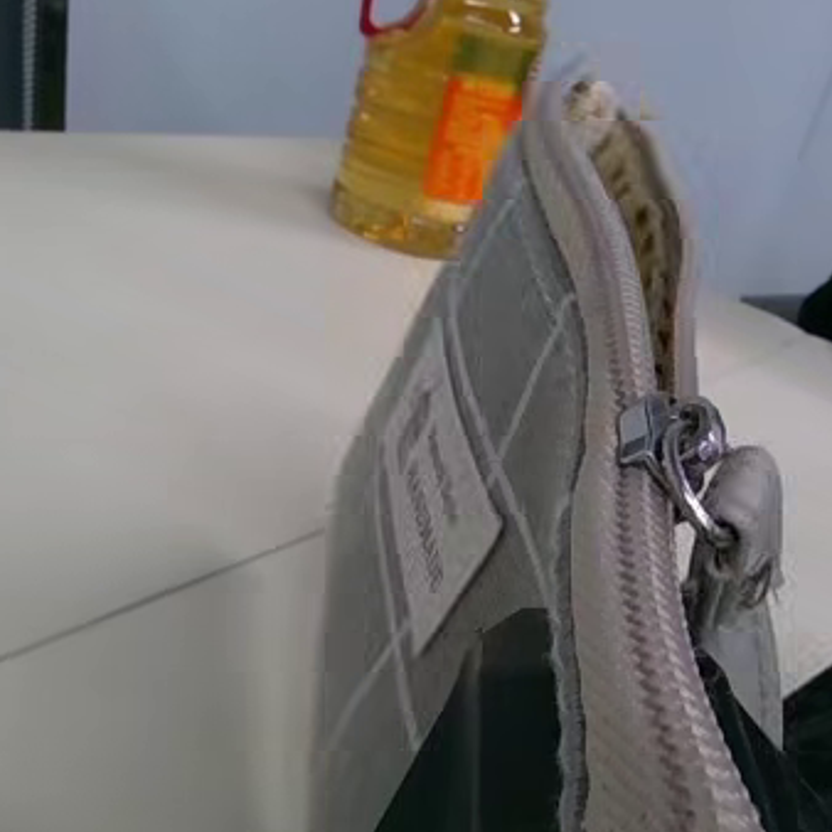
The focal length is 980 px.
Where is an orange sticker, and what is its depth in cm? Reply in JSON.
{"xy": [478, 112], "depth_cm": 53.6}
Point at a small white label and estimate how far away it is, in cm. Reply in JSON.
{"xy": [446, 523], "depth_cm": 13.2}
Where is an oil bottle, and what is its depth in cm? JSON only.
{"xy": [446, 72], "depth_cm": 52.3}
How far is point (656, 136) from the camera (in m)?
0.132
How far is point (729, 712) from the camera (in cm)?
6.9
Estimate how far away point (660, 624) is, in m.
0.071
